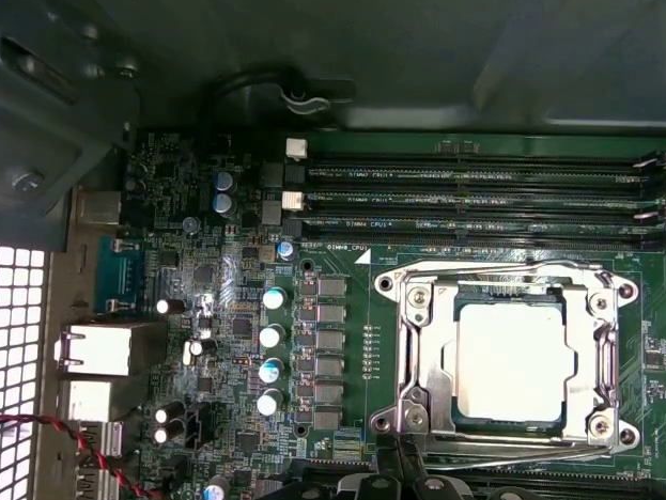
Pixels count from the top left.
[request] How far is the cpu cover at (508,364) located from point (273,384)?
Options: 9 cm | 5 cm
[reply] 9 cm
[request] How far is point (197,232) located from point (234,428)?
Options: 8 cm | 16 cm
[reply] 8 cm
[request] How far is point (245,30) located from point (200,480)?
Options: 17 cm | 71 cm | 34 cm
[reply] 17 cm
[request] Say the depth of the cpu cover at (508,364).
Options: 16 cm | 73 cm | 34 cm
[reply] 16 cm
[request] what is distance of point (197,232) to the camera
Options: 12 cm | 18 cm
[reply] 18 cm
